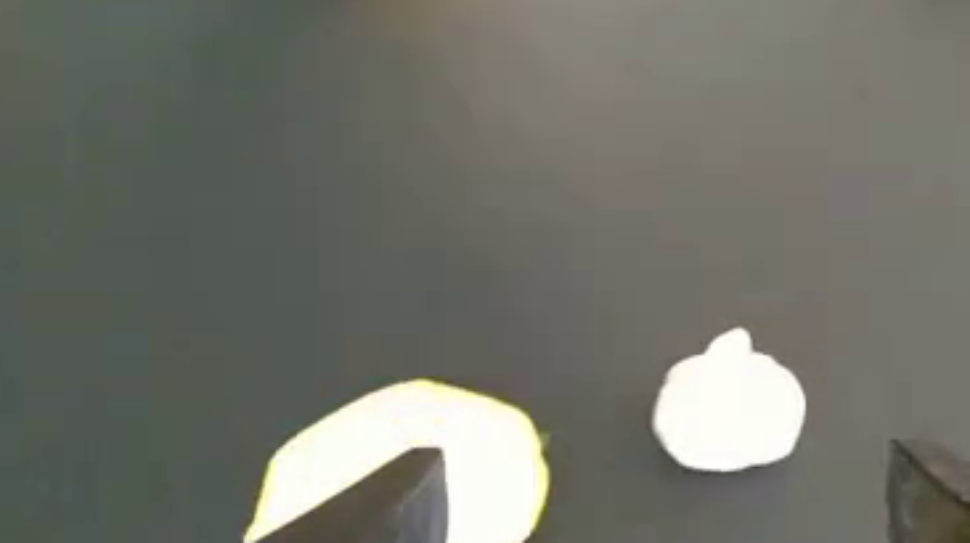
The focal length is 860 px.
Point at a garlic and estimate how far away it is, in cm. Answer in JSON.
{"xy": [730, 406], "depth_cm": 22.6}
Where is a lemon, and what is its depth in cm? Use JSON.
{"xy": [486, 472], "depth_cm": 19.1}
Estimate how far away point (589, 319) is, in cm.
25.8
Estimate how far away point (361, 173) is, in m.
0.292
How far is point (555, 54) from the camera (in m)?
0.321
